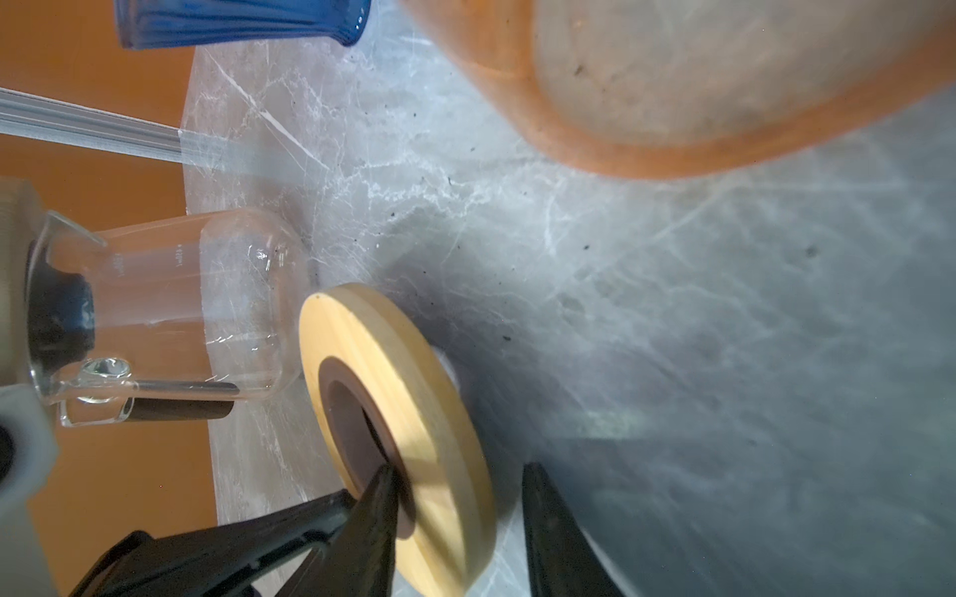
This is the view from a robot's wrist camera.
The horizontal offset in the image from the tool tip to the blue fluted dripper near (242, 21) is 8 cm left.
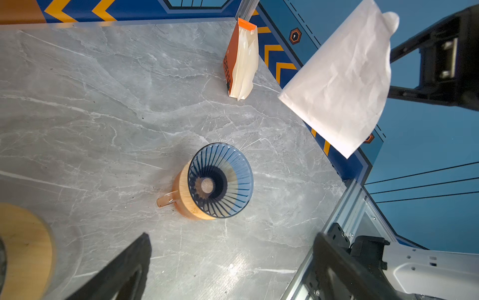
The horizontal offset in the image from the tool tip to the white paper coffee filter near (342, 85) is 11 cm right.
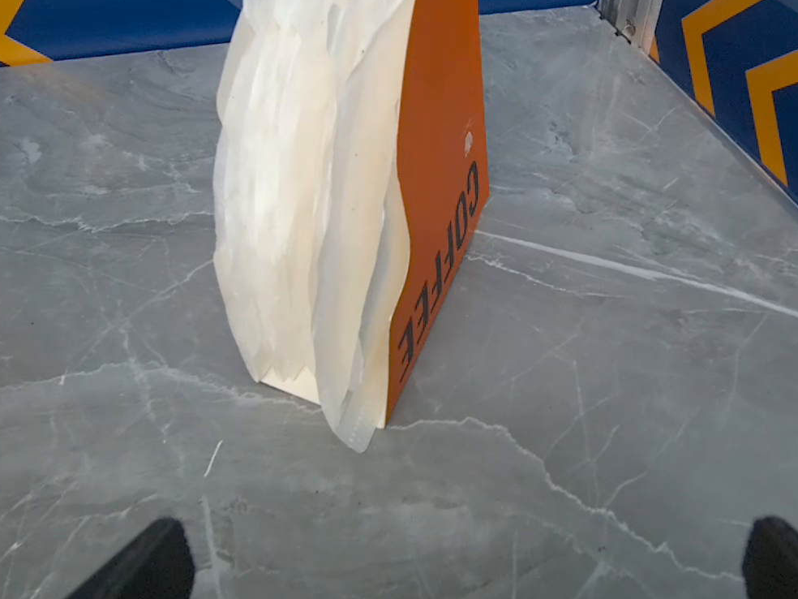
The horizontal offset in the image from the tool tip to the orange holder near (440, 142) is 1 cm left.
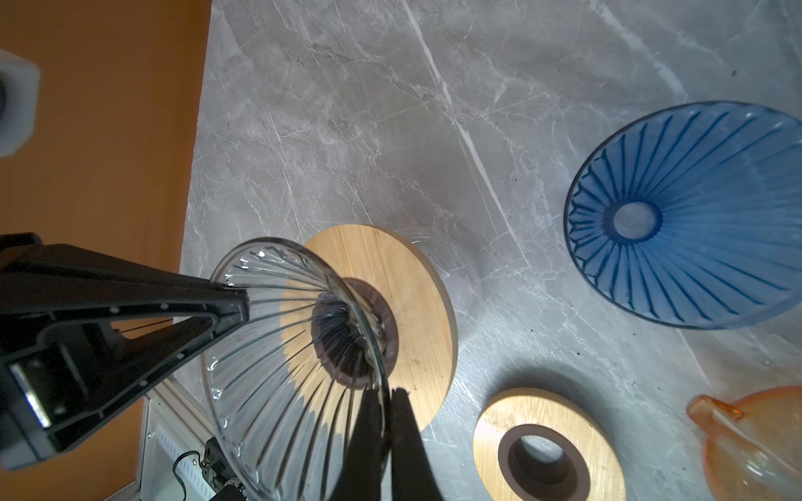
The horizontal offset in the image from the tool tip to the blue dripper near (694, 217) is 19 cm right.
